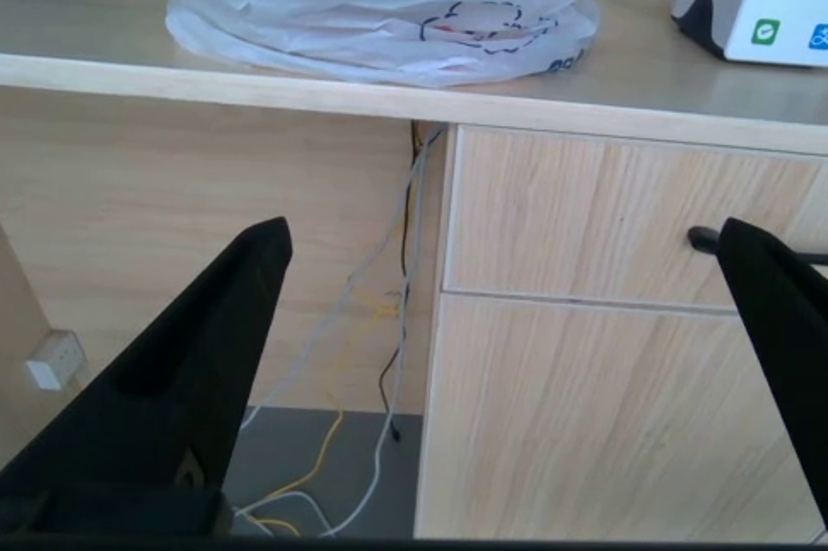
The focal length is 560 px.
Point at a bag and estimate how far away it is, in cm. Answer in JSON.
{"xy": [436, 14], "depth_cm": 29.3}
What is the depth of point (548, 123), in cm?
32.4
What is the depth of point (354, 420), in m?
1.204
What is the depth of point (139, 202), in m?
0.925
